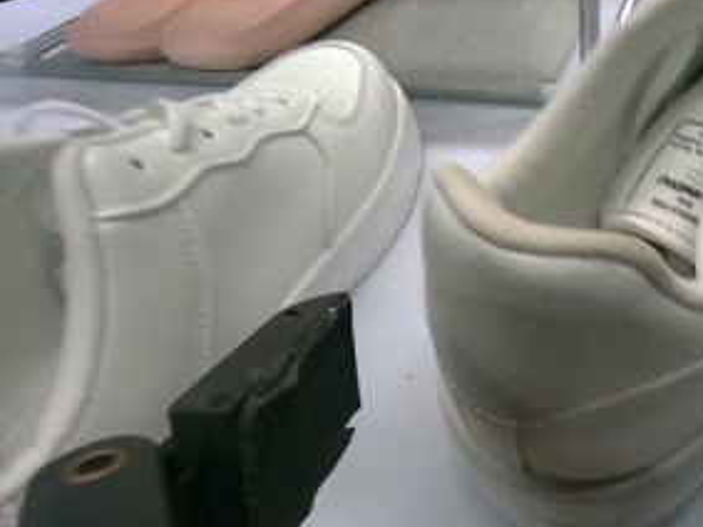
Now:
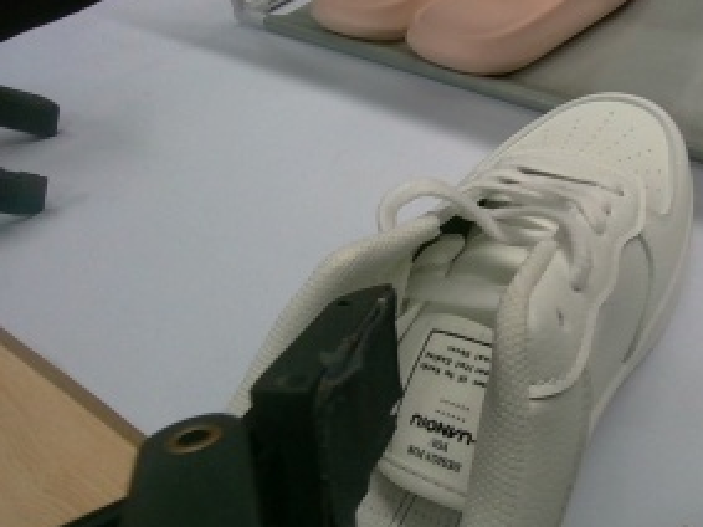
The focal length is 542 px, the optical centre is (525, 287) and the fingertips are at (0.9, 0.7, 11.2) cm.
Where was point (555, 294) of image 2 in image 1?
[140, 150]
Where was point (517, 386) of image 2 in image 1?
[78, 210]
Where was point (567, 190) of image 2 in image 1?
[213, 99]
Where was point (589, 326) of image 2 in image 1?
[188, 176]
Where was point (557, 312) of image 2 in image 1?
[131, 159]
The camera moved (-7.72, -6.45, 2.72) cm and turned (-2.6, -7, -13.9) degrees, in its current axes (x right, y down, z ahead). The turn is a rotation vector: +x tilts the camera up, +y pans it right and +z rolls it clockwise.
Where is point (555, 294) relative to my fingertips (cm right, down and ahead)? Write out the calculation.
Same point in image 1: (140, 150)
Lens distortion: small
Without the rotation = (140, 150) rotated by (2.6, 7, 13.9) degrees = (270, 58)
Parallax in x = 270 - 555 = -285 px
Pixels from centre = 270 - 525 = -255 px
Depth = (focal length * move right - pixels from centre * move ahead) / parallax = (542 * (-7.72) - (-255) * 2.72) / (-285) = (-4184.24 - (-693.6)) / (-285) = -3490.64 / (-285) = 12.2 cm
Right of the camera = (x - centre x) * depth / focal length = (555 - 525) * 12.2 / 542 = 0.7 cm
Down from the camera = (y - centre y) * depth / focal length = (294 - 287) * 12.2 / 542 = 0.2 cm
Offset = (right, down, depth) - fingertips = (0.7, 0.2, 12.2) - (0.9, 0.7, 11.2) = (-0.2, -0.5, 1.0) cm
Would closing now pinch that exact spot? maybe
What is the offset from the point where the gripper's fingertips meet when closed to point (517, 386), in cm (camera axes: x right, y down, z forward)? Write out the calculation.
Same point in image 1: (78, 210)
Lens distortion: small
Without the rotation = (78, 210) rotated by (2.6, 7, 13.9) degrees = (206, 102)
Parallax in x = 206 - 517 = -311 px
Pixels from centre = 206 - 525 = -319 px
Depth = (focal length * move right - pixels from centre * move ahead) / parallax = (542 * (-7.72) - (-319) * 2.72) / (-311) = (-4184.24 - (-867.68)) / (-311) = -3316.56 / (-311) = 10.7 cm
Right of the camera = (x - centre x) * depth / focal length = (517 - 525) * 10.7 / 542 = -0.2 cm
Down from the camera = (y - centre y) * depth / focal length = (386 - 287) * 10.7 / 542 = 2.0 cm
Offset = (right, down, depth) - fingertips = (-0.2, 2.0, 10.7) - (0.9, 0.7, 11.2) = (-1.1, 1.3, -0.5) cm
Would closing now pinch that exact spot? maybe
